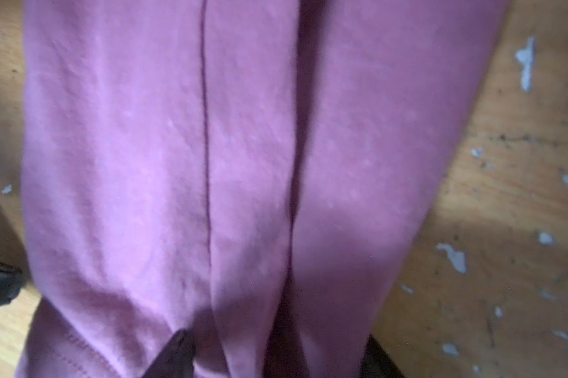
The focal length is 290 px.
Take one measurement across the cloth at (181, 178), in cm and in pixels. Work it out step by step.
True size ~ 14.9 cm
Edge pixels: (22, 177), (439, 180)
Size in the image = sqrt((439 - 22)**2 + (180 - 177)**2) = 417 px
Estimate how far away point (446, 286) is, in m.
0.087
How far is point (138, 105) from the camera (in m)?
0.093
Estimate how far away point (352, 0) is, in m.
0.078
